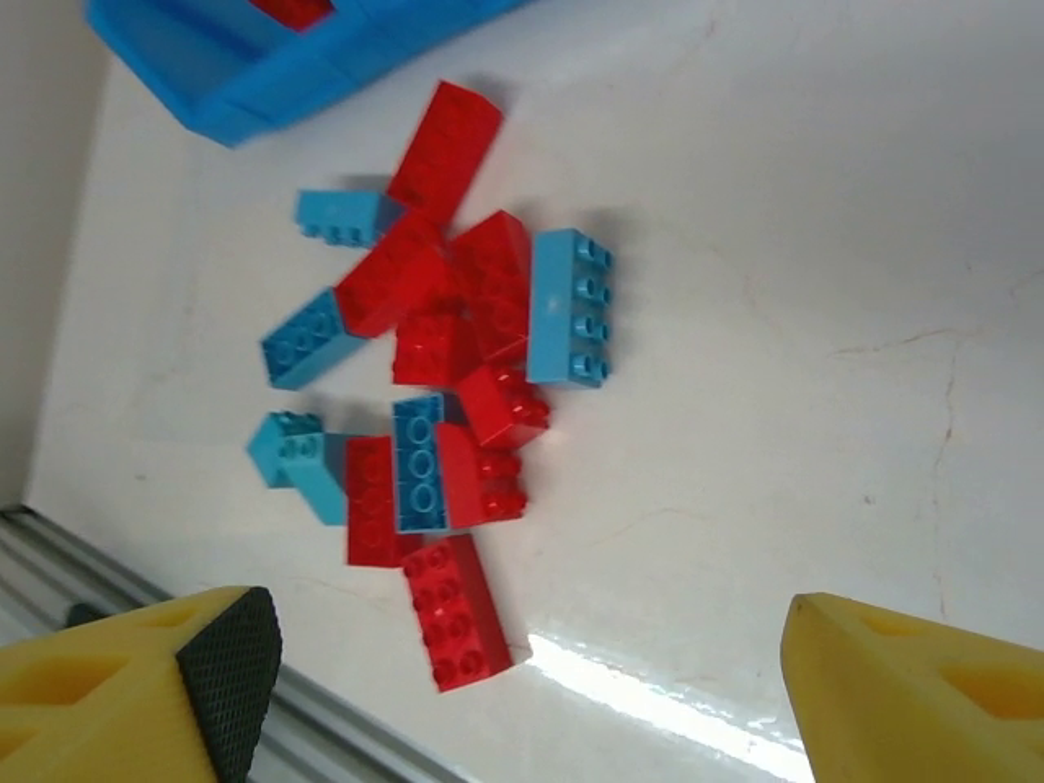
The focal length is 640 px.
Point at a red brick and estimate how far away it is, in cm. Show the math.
Position in the image: (460, 615)
Endpoints: (431, 543), (477, 681)
Size in pixels = sqrt((477 - 431)**2 + (681 - 543)**2) = 145 px
True size ~ 6.3 cm
Distance from the camera = focal length * true size / size in pixels = 640 * 6.3 / 145 = 27.8 cm
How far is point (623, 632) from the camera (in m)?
0.265
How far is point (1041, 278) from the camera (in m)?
0.204
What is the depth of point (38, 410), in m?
0.636
